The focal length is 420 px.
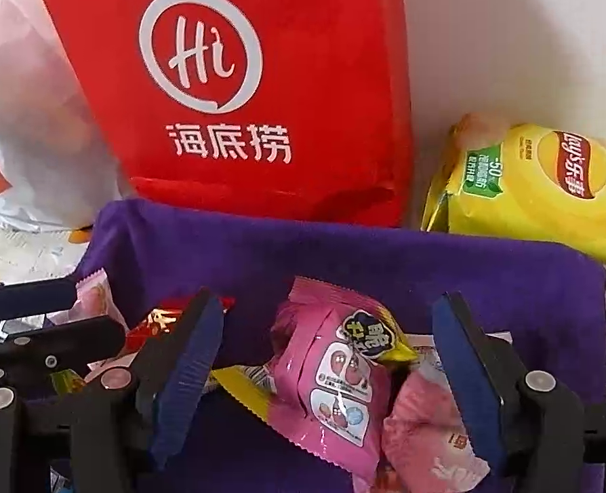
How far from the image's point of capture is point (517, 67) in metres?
0.279

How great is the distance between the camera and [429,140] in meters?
0.347

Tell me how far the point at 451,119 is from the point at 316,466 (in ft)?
0.942

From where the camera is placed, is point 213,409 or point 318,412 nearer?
point 318,412

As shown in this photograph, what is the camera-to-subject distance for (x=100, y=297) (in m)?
0.255

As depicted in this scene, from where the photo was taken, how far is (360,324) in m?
0.194

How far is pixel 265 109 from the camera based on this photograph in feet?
0.787

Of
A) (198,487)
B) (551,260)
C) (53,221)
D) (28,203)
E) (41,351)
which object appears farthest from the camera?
(53,221)

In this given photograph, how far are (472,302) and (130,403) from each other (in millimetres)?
218

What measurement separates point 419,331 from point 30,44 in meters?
0.380

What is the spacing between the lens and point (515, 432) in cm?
6.8

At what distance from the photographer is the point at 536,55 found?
26.6 cm

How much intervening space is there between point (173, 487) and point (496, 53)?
0.374m

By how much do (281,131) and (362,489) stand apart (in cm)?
20.4

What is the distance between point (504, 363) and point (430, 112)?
0.292 m

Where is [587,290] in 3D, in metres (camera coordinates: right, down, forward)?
(0.169, 0.032, 0.209)

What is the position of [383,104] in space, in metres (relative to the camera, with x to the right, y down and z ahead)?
(0.043, -0.076, 0.212)

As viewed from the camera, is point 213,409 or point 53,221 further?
point 53,221

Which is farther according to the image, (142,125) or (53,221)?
(53,221)

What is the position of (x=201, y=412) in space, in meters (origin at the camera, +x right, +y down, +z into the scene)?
(-0.063, 0.104, 0.240)

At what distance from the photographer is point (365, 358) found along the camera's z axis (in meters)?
0.183

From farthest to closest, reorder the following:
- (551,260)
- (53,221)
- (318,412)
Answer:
(53,221) → (551,260) → (318,412)

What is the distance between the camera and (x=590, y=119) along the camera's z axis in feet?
0.944
